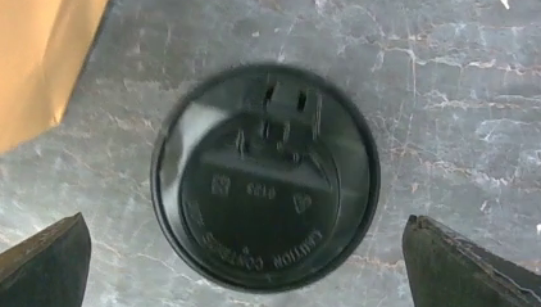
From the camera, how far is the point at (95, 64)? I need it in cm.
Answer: 30.8 cm
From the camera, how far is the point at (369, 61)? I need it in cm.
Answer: 30.8 cm
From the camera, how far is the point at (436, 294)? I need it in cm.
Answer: 12.5 cm
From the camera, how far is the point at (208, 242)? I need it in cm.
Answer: 20.2 cm
